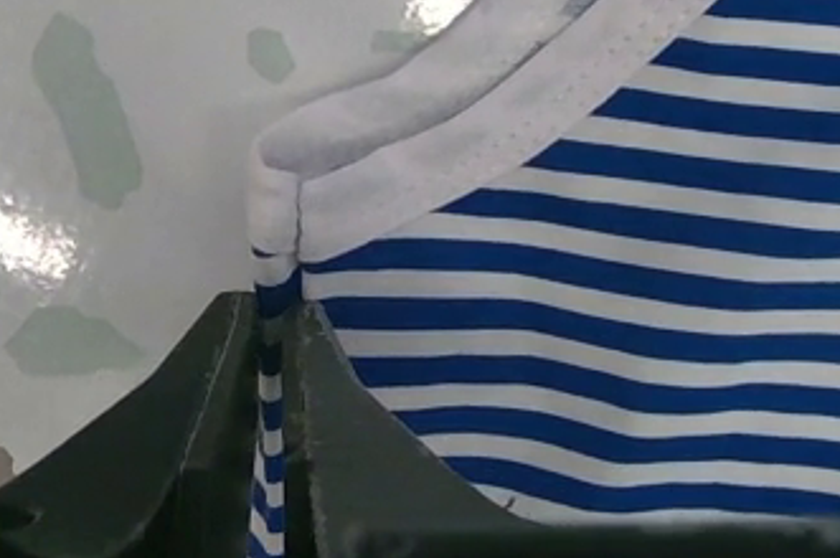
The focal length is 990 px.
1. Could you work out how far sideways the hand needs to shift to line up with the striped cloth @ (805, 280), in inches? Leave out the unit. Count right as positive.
+3.5
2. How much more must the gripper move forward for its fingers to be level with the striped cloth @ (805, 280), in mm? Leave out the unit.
13
